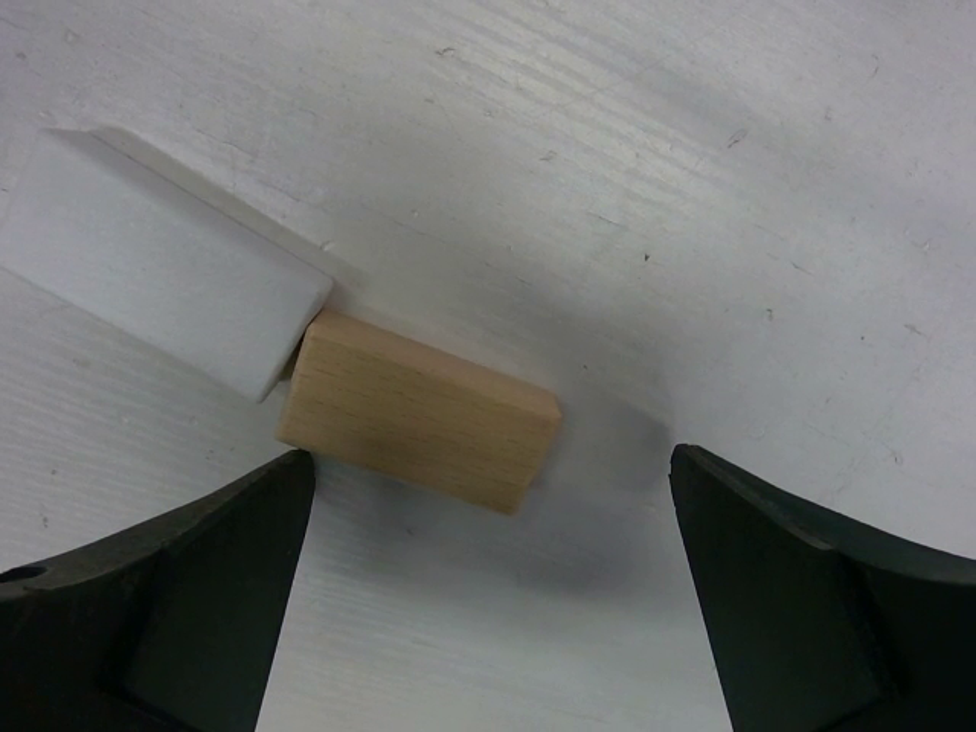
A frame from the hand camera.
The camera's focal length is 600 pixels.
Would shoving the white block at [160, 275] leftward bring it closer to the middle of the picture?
No.

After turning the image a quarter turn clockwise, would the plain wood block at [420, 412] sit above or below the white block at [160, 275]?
Below.

